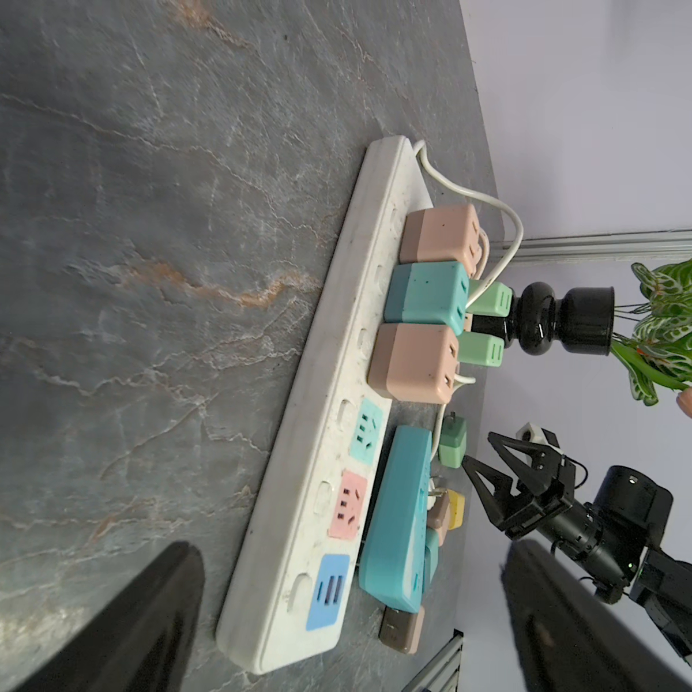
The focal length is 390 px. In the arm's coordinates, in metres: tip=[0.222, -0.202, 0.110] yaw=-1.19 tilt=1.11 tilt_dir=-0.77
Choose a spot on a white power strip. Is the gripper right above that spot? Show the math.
White power strip: pixel (293, 570)
Where the gripper would land: (119, 479)
Offset right in the image ~ 0.061 m
Offset up in the image ~ -0.059 m
Image right, in the arm's axes = (cos(yaw), sin(yaw)) = (cos(-1.19), sin(-1.19)) = (0.372, -0.928)
Image up, in the arm's axes = (-sin(yaw), cos(yaw)) = (0.928, 0.372)
Move = offset right * image right + offset up * image up = 0.061 * (0.372, -0.928) + (-0.059) * (0.928, 0.372) = (-0.032, -0.079) m
New position = tip + move = (0.222, -0.202) + (-0.032, -0.079) = (0.190, -0.281) m
Length of the move = sqrt((-0.032)**2 + (-0.079)**2) = 0.085 m
Lined up (within 0.02 m)? 0.085 >= 0.02, so no
